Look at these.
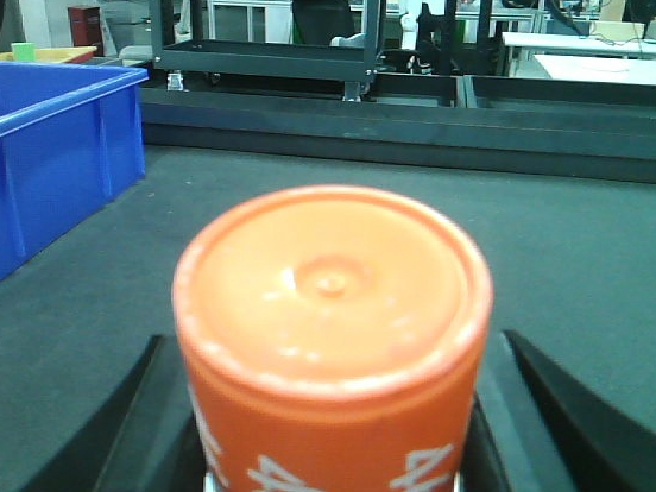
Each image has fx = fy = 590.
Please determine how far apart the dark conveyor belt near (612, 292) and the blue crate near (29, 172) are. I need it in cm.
66.5 cm

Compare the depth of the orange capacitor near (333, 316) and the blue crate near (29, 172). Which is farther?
The blue crate

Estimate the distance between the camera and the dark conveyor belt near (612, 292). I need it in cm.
65.9 cm

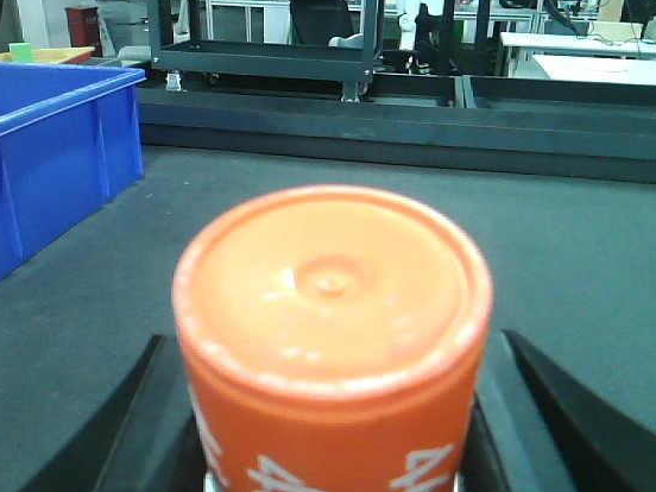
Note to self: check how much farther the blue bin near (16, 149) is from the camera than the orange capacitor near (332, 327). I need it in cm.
55.8 cm

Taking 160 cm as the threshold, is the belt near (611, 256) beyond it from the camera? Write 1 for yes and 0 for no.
0

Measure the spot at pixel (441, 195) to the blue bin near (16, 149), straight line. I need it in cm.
58.0 cm

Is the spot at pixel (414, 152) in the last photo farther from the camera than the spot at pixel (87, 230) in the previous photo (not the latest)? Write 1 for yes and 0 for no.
1

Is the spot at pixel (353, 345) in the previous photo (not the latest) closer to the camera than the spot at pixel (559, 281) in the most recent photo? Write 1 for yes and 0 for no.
1

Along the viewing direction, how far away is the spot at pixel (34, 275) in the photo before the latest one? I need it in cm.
66.7 cm

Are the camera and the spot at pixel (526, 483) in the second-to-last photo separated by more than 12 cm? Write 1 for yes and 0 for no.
0

